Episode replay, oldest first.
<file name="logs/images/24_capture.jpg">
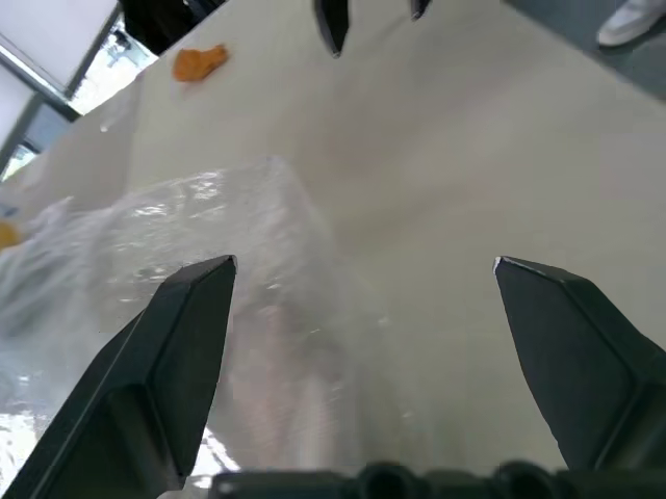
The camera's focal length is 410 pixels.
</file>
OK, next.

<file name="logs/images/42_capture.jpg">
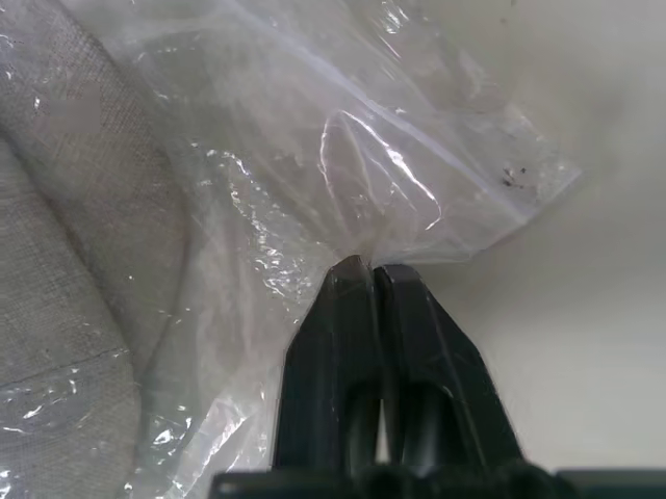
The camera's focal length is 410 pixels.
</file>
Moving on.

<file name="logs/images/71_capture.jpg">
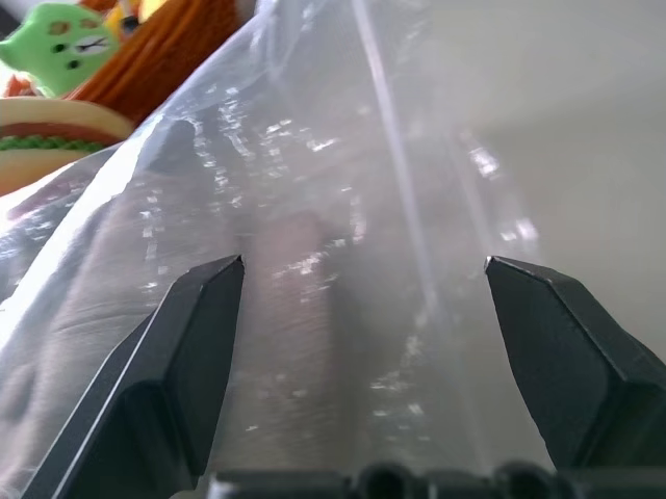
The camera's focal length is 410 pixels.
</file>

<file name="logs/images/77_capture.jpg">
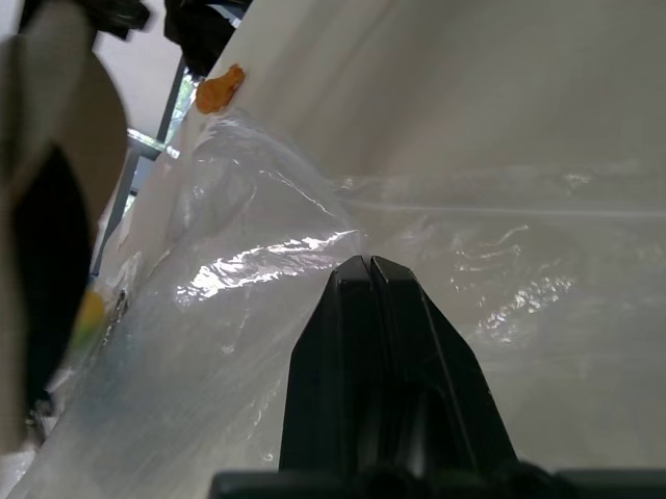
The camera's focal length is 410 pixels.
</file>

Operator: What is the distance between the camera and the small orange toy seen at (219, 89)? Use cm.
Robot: It's roughly 45.8 cm from the lens.
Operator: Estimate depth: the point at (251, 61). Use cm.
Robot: The depth is 43.1 cm.
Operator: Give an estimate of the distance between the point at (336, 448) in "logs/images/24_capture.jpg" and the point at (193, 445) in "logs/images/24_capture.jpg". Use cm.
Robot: Best guess: 8.9 cm.
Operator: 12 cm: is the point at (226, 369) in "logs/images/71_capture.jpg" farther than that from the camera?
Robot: no
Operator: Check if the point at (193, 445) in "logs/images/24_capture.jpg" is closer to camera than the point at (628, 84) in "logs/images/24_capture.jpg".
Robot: yes
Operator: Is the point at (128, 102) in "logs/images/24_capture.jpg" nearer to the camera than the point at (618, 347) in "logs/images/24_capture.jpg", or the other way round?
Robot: The nearer one is the point at (618, 347) in "logs/images/24_capture.jpg".
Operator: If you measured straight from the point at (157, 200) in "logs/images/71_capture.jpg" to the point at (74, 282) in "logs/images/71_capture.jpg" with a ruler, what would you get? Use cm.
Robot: Close to 3.3 cm.
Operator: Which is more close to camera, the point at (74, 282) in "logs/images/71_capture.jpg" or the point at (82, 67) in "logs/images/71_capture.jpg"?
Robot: Pretty sure it's the point at (74, 282) in "logs/images/71_capture.jpg".
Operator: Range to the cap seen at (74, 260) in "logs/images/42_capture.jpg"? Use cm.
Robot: The cap seen at (74, 260) in "logs/images/42_capture.jpg" sits about 8.6 cm away.
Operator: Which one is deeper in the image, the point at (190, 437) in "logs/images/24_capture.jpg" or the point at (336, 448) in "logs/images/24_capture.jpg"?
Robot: Probably the point at (336, 448) in "logs/images/24_capture.jpg".
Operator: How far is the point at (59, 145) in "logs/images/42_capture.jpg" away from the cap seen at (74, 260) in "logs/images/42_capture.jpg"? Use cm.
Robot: Looks like 2.6 cm.
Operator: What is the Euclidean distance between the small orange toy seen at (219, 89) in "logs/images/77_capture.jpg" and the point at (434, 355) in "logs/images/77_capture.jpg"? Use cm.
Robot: It comes to 46.4 cm.
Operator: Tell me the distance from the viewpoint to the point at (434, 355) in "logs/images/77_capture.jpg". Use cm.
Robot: The depth is 6.3 cm.
